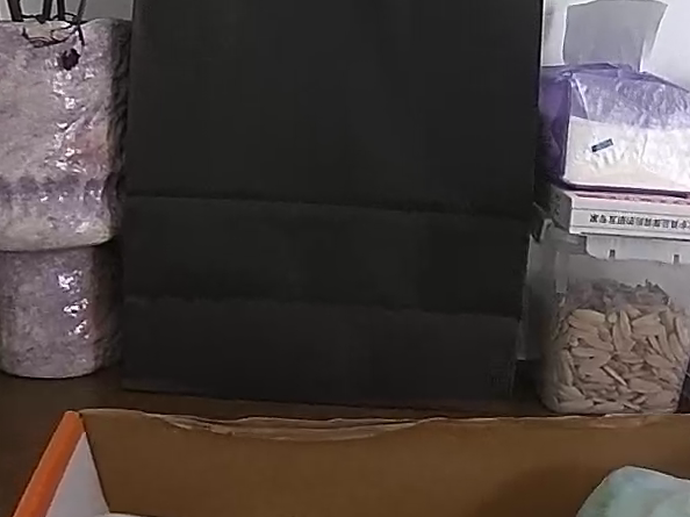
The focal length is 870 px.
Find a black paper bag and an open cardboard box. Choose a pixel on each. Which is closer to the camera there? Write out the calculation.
Black paper bag: pixel (333, 141), depth ≈ 51.5 cm
Open cardboard box: pixel (426, 478), depth ≈ 36.7 cm
Comparison: 36.7 < 51.5
Answer: open cardboard box
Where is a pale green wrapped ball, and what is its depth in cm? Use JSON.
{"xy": [653, 512], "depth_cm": 31.8}
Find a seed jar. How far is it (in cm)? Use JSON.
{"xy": [618, 332], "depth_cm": 52.4}
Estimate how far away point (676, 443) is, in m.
0.369
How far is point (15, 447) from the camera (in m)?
0.474
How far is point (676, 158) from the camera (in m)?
0.480
